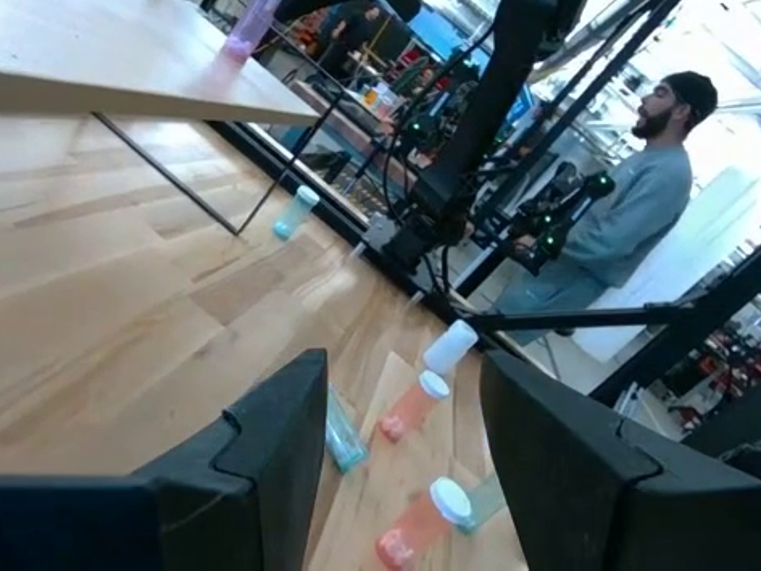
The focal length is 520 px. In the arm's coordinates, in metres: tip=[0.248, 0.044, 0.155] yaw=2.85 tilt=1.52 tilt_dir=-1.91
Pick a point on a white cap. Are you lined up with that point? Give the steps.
White cap: at (450, 499)
Spot straight below the gripper: below the picture
Gap right in the picture ≈ 0.139 m
Gap up in the picture ≈ 0.137 m
Picture right, in the arm's axes = (cos(yaw), sin(yaw)) = (cos(2.85), sin(2.85)) = (-0.958, 0.287)
Picture up, in the arm's axes = (-sin(yaw), cos(yaw)) = (-0.287, -0.958)
Move = gap right × picture right + gap up × picture up = 0.139 × (-0.958, 0.287) + 0.137 × (-0.287, -0.958) = (-0.172, -0.091) m
New position = tip + move = (0.248, 0.044) + (-0.172, -0.091) = (0.076, -0.047) m
Length of the move = √((-0.172)² + (-0.091)²) = 0.195 m
Lined up (within 0.02 m)? 0.195 ≥ 0.02, so no
